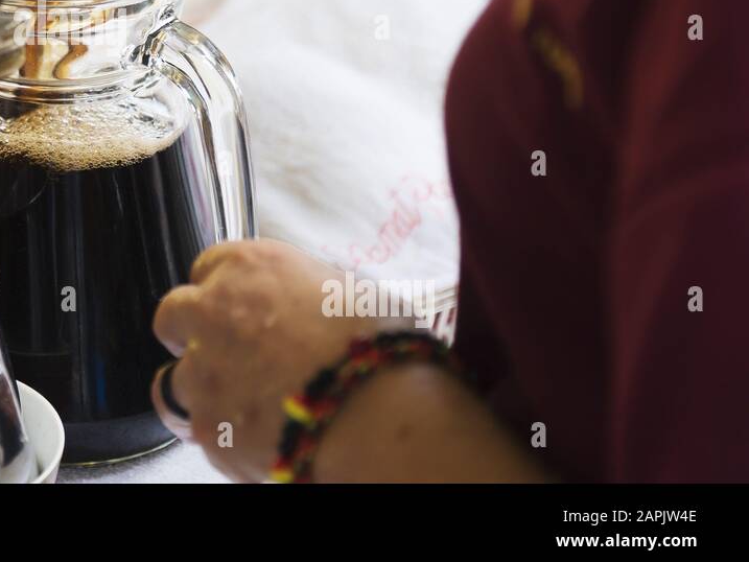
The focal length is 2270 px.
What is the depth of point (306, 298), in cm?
72.2
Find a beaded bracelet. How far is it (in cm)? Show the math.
Location: (340, 391)
Opposite edges: (270, 472), (419, 332)
Span in the image = sqrt((419 - 270)^2 + (472 - 332)^2) = 204 px
Physical span: about 6.2 cm
Depth = focal length * physical span / span in the image = 2270 * 6.2 / 204 = 69.0 cm
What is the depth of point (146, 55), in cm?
88.5
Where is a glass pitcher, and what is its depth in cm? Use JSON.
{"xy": [96, 187], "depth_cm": 86.1}
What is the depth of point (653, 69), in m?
0.60
